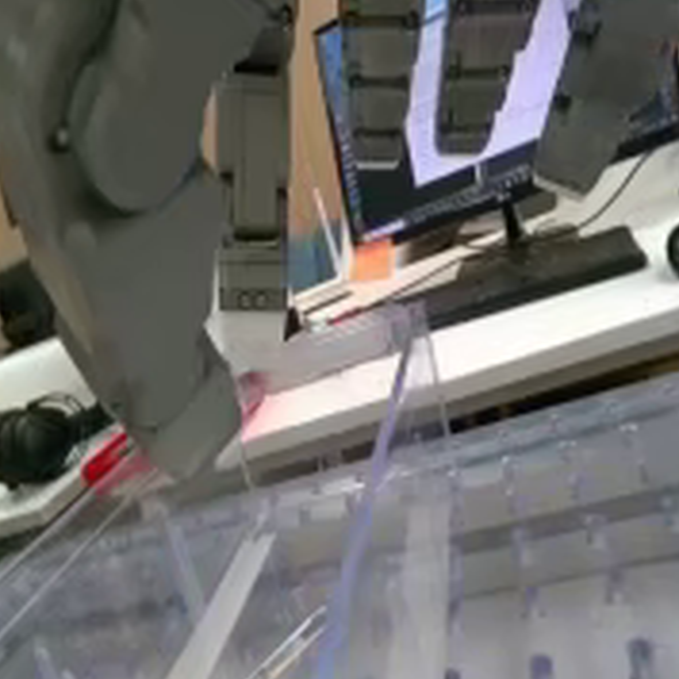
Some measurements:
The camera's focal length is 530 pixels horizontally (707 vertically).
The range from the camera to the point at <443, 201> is 877mm.
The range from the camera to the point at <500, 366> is 528mm.
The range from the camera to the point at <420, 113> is 879mm.
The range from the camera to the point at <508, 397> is 530mm.
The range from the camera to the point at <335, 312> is 1012mm.
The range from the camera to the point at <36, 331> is 1111mm.
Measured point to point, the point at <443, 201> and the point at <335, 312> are 263mm apart.
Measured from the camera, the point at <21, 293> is 1142mm away.
